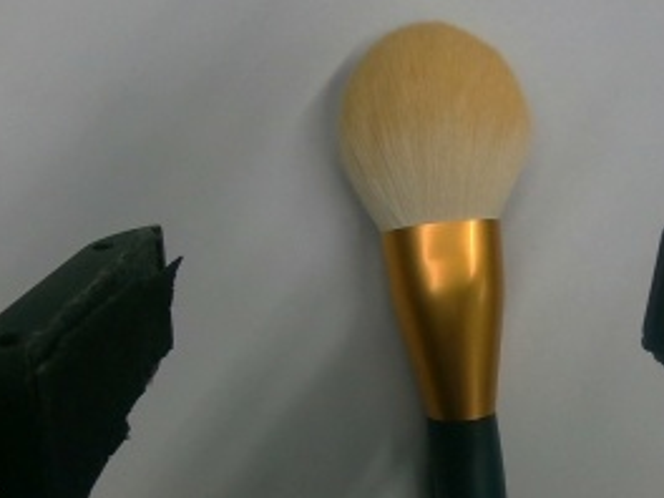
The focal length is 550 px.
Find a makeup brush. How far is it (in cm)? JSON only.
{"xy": [436, 116], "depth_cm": 12.5}
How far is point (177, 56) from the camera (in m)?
0.158
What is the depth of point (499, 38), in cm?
16.2
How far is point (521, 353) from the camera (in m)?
0.148
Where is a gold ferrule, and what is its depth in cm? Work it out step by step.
Location: (443, 255)
Opposite edges: (440, 225), (456, 418)
Apparent size = sqrt((456 - 440)^2 + (418 - 225)^2) = 194 px
Actual size ≈ 4.5 cm
Distance = focal length * actual size / apparent size = 550 * 4.5 / 194 = 12.8 cm
